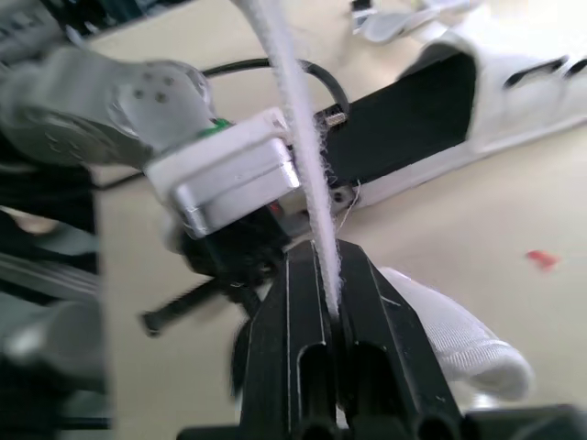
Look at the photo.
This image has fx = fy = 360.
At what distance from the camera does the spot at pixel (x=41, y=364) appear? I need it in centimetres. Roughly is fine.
34 cm
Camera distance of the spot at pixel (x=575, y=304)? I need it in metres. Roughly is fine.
0.17 m
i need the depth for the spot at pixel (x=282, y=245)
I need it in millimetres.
154 mm
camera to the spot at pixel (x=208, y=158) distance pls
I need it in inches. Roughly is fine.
5 in
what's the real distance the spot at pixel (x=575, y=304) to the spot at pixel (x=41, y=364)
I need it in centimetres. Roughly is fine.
42 cm
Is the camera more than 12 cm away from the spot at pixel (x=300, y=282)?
No
